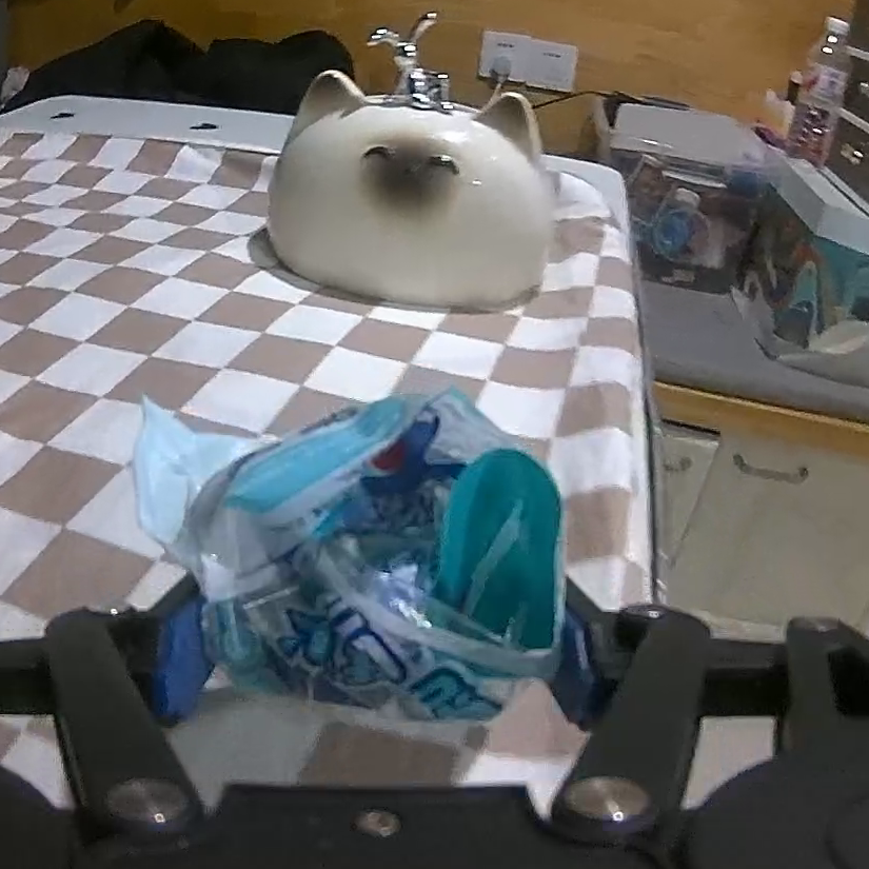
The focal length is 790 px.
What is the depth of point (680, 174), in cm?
99.9
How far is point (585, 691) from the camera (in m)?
0.098
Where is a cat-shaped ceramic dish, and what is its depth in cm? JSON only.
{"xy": [393, 200], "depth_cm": 41.9}
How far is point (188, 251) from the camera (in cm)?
47.8
